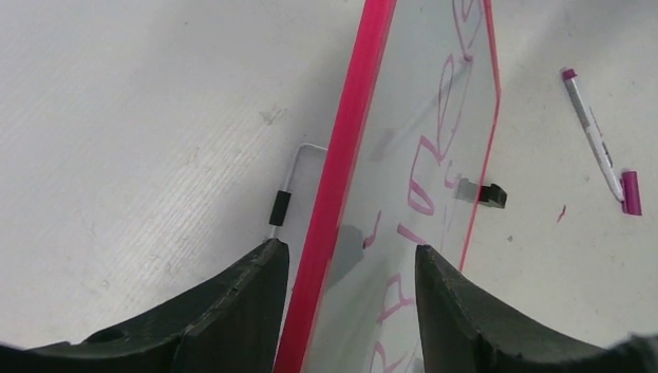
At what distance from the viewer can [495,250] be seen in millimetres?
381

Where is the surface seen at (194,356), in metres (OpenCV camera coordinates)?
(-0.021, 0.027, 0.075)

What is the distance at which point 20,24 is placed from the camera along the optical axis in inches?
12.77

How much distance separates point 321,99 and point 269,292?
25.0cm

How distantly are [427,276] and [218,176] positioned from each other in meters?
0.254

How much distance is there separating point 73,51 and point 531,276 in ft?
1.302

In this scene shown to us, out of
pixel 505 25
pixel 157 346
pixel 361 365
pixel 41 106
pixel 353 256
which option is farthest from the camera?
pixel 505 25

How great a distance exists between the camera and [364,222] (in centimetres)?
11.9

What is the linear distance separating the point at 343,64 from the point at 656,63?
0.995 ft

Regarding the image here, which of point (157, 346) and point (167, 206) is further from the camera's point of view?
point (167, 206)

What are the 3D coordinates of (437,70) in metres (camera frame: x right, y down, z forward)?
(0.040, -0.042, 0.165)

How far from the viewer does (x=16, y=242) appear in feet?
1.056

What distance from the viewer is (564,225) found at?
0.392 meters

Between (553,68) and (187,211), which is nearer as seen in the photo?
(187,211)

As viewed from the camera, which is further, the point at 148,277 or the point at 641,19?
the point at 641,19

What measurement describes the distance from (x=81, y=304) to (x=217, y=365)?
290mm

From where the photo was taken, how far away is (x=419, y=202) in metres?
0.173

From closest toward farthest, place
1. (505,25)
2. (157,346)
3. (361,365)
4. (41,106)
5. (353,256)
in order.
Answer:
(157,346) < (353,256) < (361,365) < (41,106) < (505,25)

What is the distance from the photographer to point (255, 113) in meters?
0.349

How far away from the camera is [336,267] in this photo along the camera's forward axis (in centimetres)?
10.7

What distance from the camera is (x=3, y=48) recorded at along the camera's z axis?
32.2cm

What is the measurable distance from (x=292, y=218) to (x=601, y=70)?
30.9 cm

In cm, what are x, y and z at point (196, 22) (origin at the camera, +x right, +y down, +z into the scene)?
(-9.5, -11.9, 34.3)
